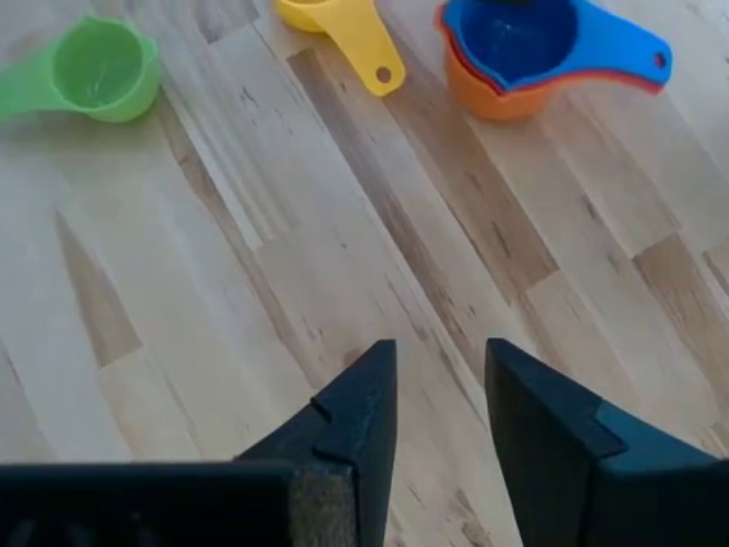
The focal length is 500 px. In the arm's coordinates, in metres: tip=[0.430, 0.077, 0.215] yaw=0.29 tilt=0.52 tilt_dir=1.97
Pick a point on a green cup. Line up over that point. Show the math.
Green cup: pixel (91, 75)
Spot straight below the gripper: (436, 357)
Gap right in the picture ≈ -0.240 m
Gap up in the picture ≈ 0.192 m
Picture right, in the arm's axes = (cos(yaw), sin(yaw)) = (cos(0.29), sin(0.29)) = (0.958, 0.286)
Picture up, in the arm's axes = (-sin(yaw), cos(yaw)) = (-0.286, 0.958)
Move = gap right * picture right + gap up * picture up = -0.240 * (0.958, 0.286) + 0.192 * (-0.286, 0.958) = (-0.285, 0.115) m
Goal = tip + move = (0.430, 0.077) + (-0.285, 0.115) = (0.145, 0.192) m
Length of the move = sqrt((-0.285)^2 + 0.115^2) = 0.307 m
Lined up already (within 0.02 m)? 0.307 >= 0.02, so no
